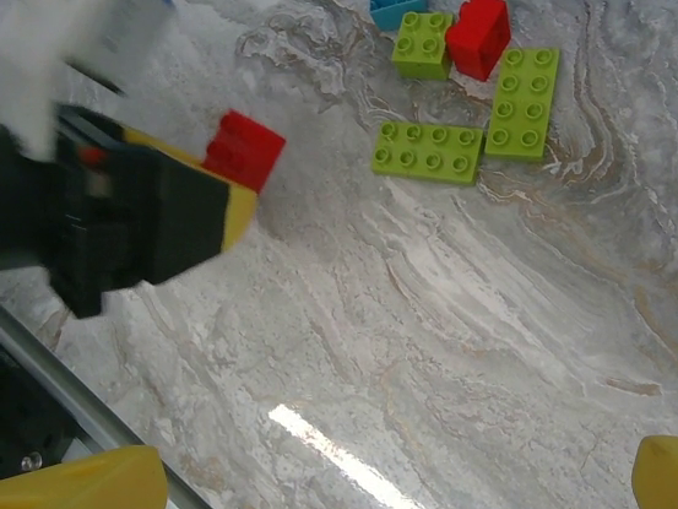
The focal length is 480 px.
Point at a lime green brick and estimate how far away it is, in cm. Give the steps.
Position in the image: (421, 55)
Endpoints: (421, 77), (423, 13)
Span in the image = sqrt((423 - 421)^2 + (77 - 13)^2) = 64 px
True span: about 3.6 cm
Depth = focal length * true span / span in the image = 480 * 3.6 / 64 = 27.0 cm
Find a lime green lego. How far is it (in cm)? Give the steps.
Position in the image: (527, 82)
Endpoints: (495, 98), (549, 106)
Span in the image = sqrt((549 - 495)^2 + (106 - 98)^2) = 55 px
True span: about 3.1 cm
Depth = focal length * true span / span in the image = 480 * 3.1 / 55 = 27.1 cm
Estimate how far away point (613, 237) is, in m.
0.248
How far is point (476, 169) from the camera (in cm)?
27.1
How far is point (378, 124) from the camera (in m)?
0.304
